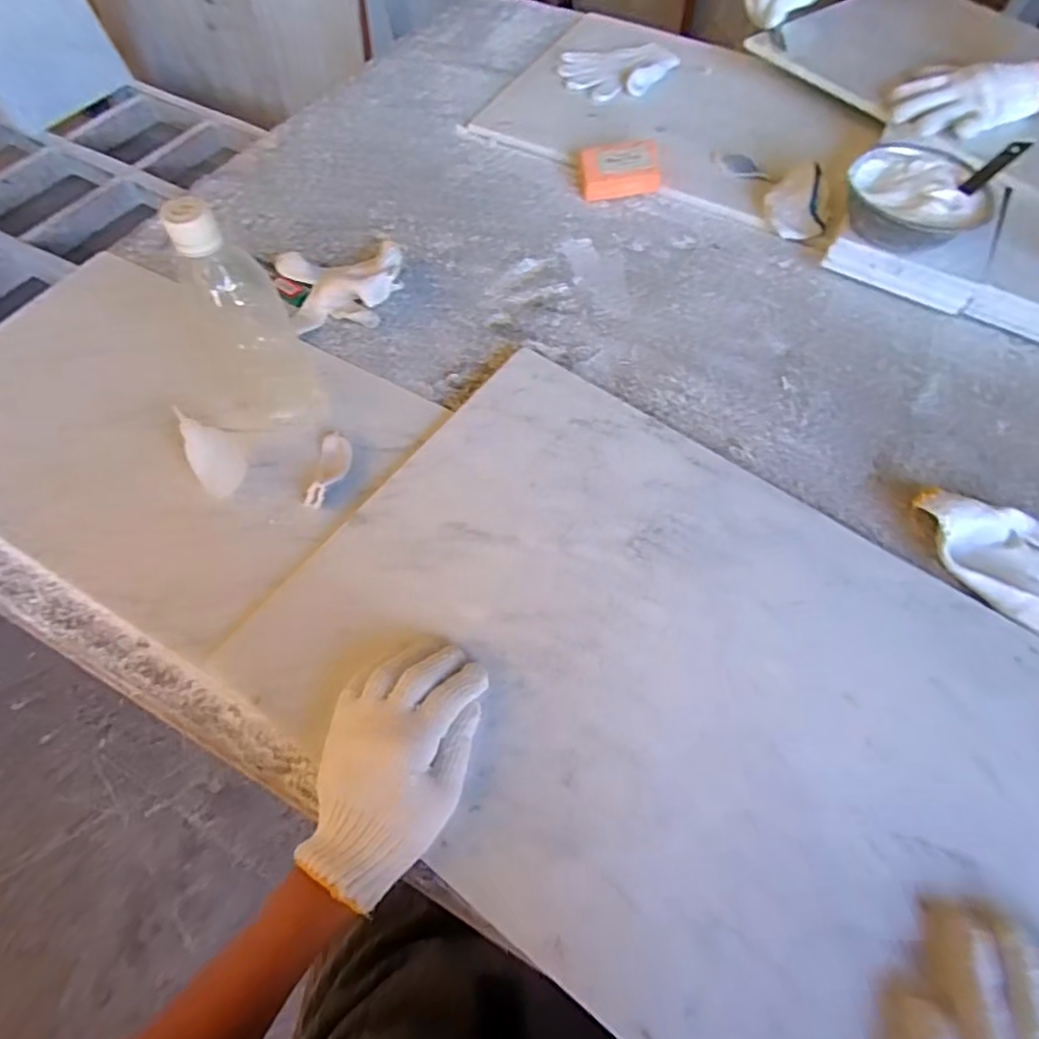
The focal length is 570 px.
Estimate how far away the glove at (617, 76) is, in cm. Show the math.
Endpoints: (557, 74), (679, 62)
Real span ~ 18.5 cm
Span in the image = sqrt((679 - 557)**2 + (74 - 62)**2) = 123 px
Depth = focal length * real span / span in the image = 570 * 18.5 / 123 = 85.7 cm
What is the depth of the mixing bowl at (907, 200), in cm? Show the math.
Endpoints: (846, 198), (994, 198)
Real span ~ 16.1 cm
Span in the image = 994 - 846 = 148 px
Depth = focal length * real span / span in the image = 570 * 16.1 / 148 = 62.0 cm
